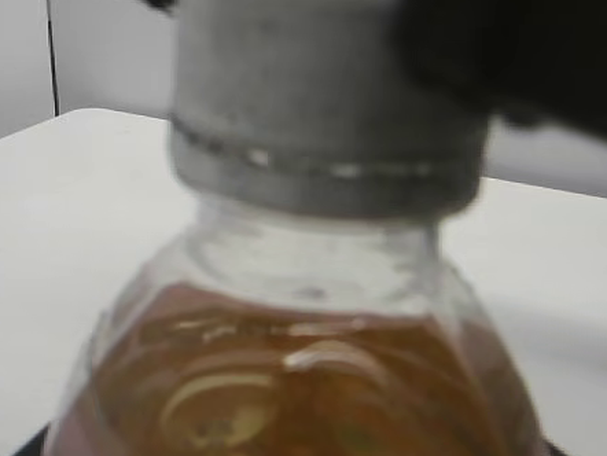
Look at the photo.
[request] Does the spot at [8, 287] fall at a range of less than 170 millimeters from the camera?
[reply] no
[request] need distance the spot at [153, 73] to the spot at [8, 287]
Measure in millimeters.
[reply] roughly 322 millimeters
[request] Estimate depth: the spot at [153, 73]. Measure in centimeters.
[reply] About 63.3 centimeters from the camera.
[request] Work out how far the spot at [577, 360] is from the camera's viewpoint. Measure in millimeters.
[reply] It's 350 millimeters away.
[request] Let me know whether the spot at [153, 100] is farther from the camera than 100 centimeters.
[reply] no
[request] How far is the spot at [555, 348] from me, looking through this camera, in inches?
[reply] Approximately 14.1 inches.
